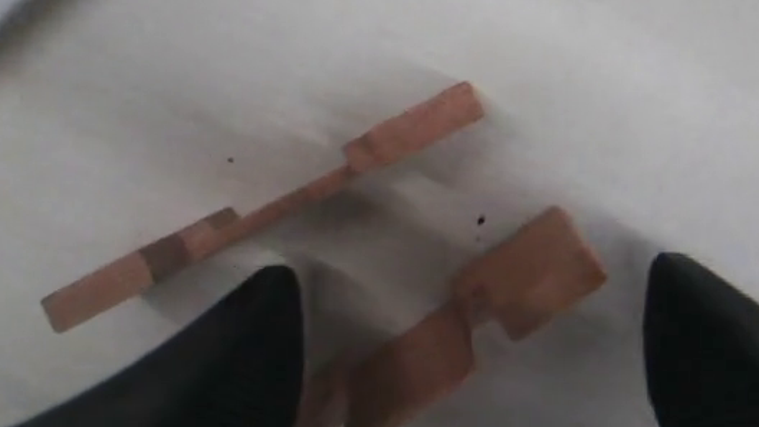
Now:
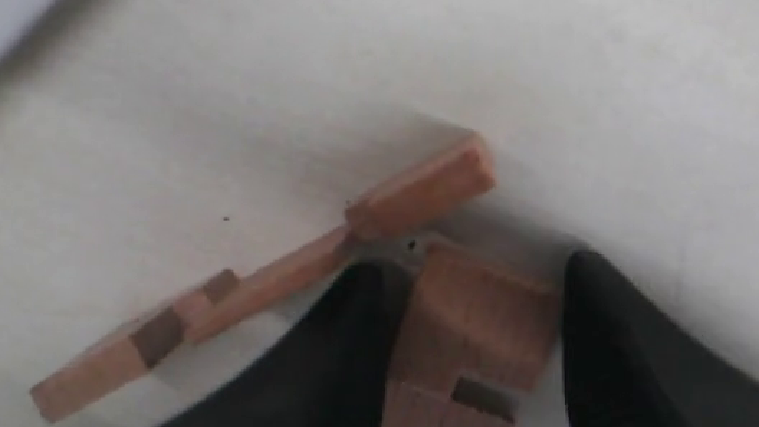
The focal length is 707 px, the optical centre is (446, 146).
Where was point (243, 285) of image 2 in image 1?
[244, 218]
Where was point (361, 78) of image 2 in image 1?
[362, 30]
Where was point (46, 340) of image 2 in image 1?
[51, 272]
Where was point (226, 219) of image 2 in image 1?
[230, 160]
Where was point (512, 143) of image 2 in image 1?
[500, 94]
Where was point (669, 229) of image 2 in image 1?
[642, 178]
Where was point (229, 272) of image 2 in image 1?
[230, 209]
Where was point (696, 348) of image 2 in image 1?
on the gripper
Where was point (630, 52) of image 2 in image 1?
[609, 13]
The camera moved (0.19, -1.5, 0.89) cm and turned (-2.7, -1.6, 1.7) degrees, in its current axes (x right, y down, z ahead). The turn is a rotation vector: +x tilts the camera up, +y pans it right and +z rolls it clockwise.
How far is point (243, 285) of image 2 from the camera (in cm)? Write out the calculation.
Same point in image 1: (244, 218)
Lens distortion: small
Without the rotation = (244, 218) rotated by (2.7, 1.6, -1.7) degrees = (268, 190)
Disparity in y = 190 - 285 = -95 px
Pixels from centre = 190 - 146 = 44 px
Depth = (focal length * move down - pixels from centre * move ahead) / disparity = (707 * (-1.5) - 44 * 0.89) / (-95) = (-1060.5 - 39.16) / (-95) = -1099.66 / (-95) = 11.6 cm
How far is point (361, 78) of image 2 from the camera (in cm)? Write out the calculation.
Same point in image 1: (362, 30)
Lens distortion: small
Without the rotation = (362, 30) rotated by (2.7, 1.6, -1.7) degrees = (377, -2)
Disparity in y = -2 - 78 = -80 px
Pixels from centre = -2 - 146 = -148 px
Depth = (focal length * move down - pixels from centre * move ahead) / disparity = (707 * (-1.5) - (-148) * 0.89) / (-80) = (-1060.5 - (-131.72)) / (-80) = -928.78 / (-80) = 11.6 cm
